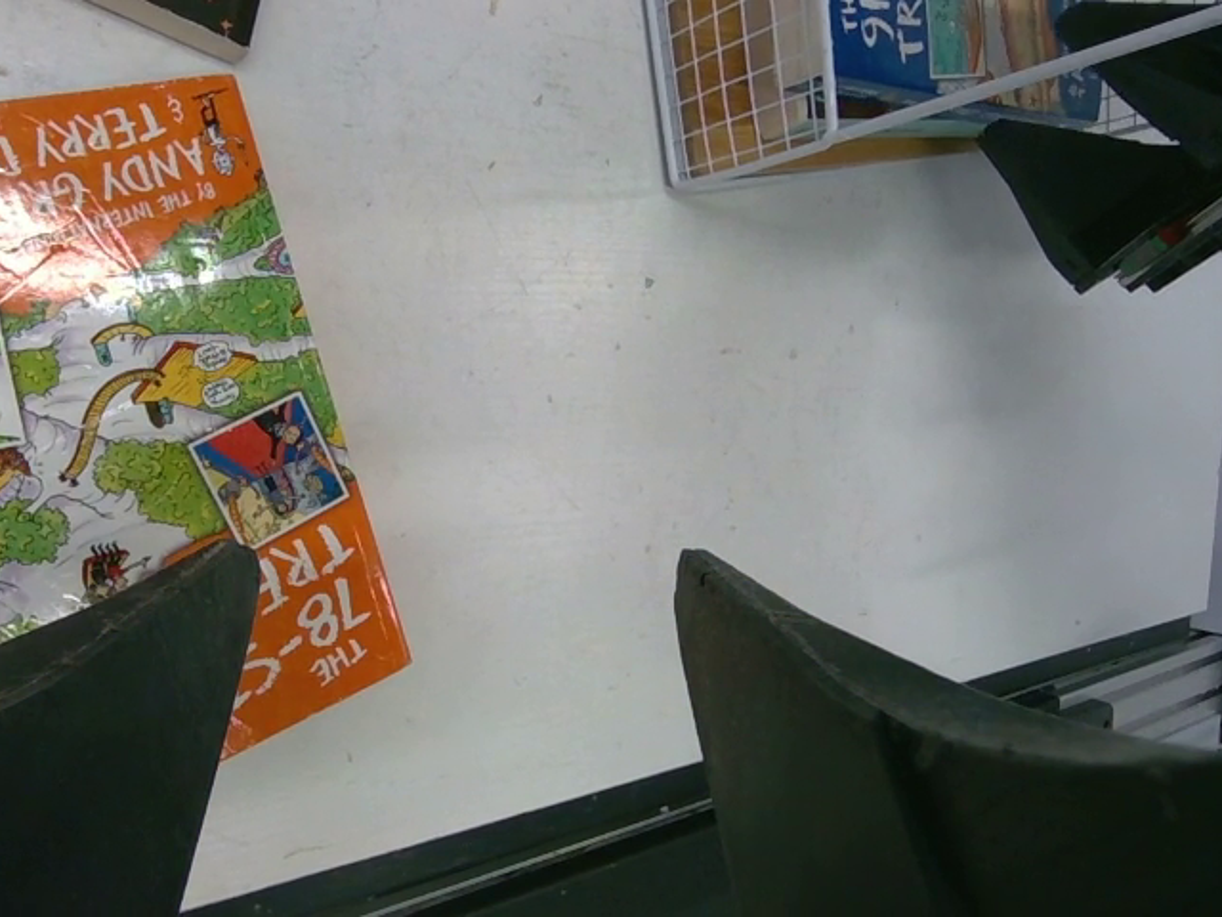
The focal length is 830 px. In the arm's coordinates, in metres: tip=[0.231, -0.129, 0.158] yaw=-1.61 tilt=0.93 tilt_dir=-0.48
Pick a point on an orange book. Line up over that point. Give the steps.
Orange book: pixel (14, 262)
Spot straight below the gripper: (274, 495)
Error right in the image ≈ -0.070 m
Error up in the image ≈ 0.066 m
Image right, in the arm's axes = (cos(yaw), sin(yaw)) = (cos(-1.61), sin(-1.61)) = (-0.039, -0.999)
Image up, in the arm's axes = (-sin(yaw), cos(yaw)) = (0.999, -0.039)
Move = error right × image right + error up × image up = -0.070 × (-0.039, -0.999) + 0.066 × (0.999, -0.039) = (0.069, 0.067) m
New position = tip + move = (0.231, -0.129) + (0.069, 0.067) = (0.300, -0.062) m
Distance to move = √(0.069² + 0.067²) = 0.096 m
Already lined up (within 0.02 m)? 0.096 ≥ 0.02, so no
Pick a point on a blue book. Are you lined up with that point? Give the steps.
Blue book: pixel (919, 48)
Spot straight below the gripper: (274, 495)
Error right in the image ≈ 0.249 m
Error up in the image ≈ 0.174 m
Image right, in the arm's axes = (cos(yaw), sin(yaw)) = (cos(-1.61), sin(-1.61)) = (-0.039, -0.999)
Image up, in the arm's axes = (-sin(yaw), cos(yaw)) = (0.999, -0.039)
Move = error right × image right + error up × image up = 0.249 × (-0.039, -0.999) + 0.174 × (0.999, -0.039) = (0.164, -0.256) m
New position = tip + move = (0.231, -0.129) + (0.164, -0.256) = (0.395, -0.385) m
Distance to move = √(0.164² + (-0.256)²) = 0.304 m
Lined up (within 0.02 m)? 0.304 ≥ 0.02, so no
